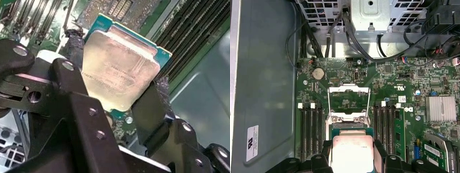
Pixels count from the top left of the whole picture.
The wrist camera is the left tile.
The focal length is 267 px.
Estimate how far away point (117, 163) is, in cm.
7.1
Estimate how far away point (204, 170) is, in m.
0.090
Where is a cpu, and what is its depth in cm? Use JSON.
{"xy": [121, 68], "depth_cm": 14.3}
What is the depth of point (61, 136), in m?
0.087
